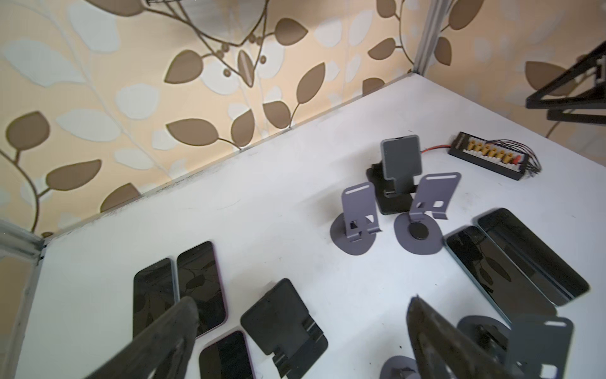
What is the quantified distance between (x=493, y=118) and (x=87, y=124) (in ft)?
3.04

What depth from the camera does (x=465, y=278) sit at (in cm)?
34.3

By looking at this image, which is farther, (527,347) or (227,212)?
(227,212)

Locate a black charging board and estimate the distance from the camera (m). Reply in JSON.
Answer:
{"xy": [491, 155], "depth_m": 0.460}

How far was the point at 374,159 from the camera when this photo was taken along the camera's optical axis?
0.51 metres

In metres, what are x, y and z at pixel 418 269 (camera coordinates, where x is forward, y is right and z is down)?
(0.357, 0.197, 0.128)

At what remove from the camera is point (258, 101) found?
21.67 inches

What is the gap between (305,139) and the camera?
1.912ft

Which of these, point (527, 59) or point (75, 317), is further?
point (527, 59)

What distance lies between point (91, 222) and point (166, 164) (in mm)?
202

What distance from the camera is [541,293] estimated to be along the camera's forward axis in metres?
0.32

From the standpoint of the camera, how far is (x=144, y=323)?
1.141ft

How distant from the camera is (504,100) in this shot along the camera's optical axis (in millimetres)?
591

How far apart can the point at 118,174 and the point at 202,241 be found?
10.57 inches

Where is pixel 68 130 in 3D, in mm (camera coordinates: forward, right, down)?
(404, -448, -103)

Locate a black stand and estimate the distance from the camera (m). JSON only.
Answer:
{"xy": [282, 315], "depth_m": 0.256}

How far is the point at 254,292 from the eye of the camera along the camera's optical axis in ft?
1.19

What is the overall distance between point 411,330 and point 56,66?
0.57 m

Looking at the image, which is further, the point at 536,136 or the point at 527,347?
the point at 536,136
